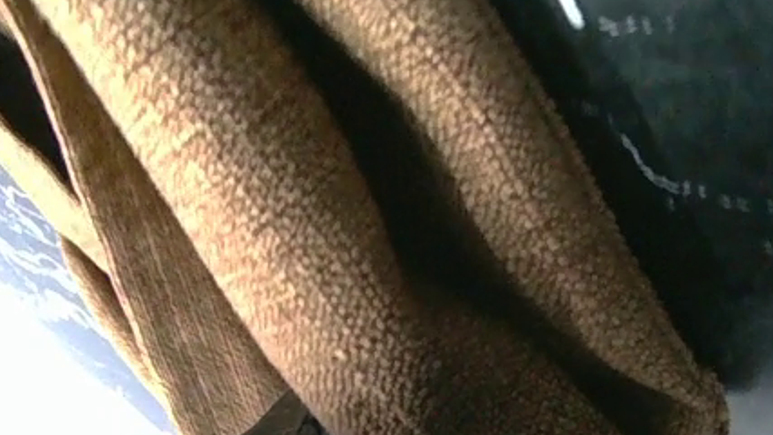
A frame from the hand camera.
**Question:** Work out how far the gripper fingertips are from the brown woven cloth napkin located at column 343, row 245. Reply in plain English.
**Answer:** The gap between the jaw tips and the brown woven cloth napkin located at column 343, row 245 is about 6.8 cm.

